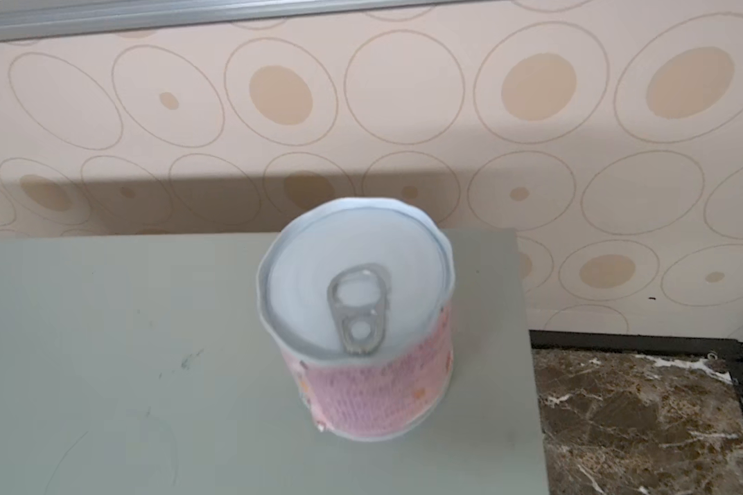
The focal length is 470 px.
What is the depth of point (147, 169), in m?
0.517
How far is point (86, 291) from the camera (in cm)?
27.0
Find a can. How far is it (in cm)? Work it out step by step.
Position in the image: (358, 262)
Edges: (355, 199), (355, 439)
Size in the image = 439 - 199 = 240 px
Actual size ≈ 9.4 cm
Depth = focal length * actual size / size in the image = 470 * 9.4 / 240 = 18.4 cm
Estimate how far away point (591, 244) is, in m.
0.508
